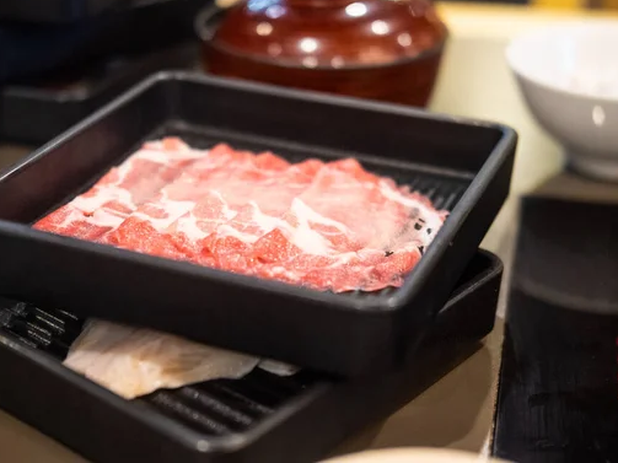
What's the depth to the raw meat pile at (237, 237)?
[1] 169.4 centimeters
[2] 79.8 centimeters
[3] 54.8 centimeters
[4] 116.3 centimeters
3
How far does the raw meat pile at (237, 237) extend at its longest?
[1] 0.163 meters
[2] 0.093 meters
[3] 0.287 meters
1
